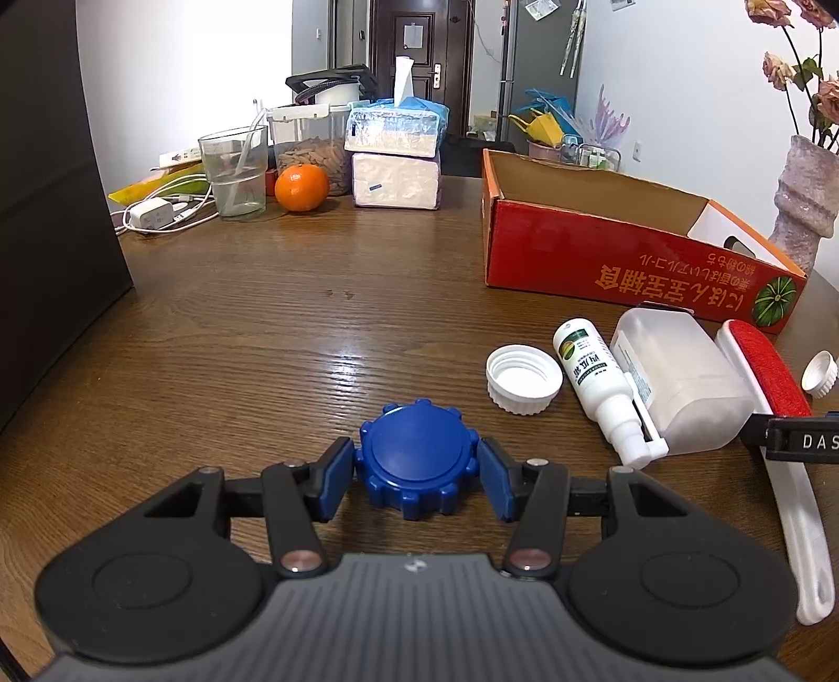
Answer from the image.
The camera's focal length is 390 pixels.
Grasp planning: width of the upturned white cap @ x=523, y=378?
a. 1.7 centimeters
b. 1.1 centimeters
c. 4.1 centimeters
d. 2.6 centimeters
c
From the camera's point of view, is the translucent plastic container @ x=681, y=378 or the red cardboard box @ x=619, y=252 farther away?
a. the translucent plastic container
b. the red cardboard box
b
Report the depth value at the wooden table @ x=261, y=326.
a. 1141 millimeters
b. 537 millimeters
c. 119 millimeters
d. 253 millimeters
d
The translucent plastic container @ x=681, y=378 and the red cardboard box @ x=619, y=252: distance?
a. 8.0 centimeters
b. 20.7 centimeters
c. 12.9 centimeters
c
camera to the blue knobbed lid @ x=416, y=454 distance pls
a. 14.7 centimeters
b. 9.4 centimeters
a
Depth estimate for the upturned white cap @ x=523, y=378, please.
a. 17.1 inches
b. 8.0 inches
b
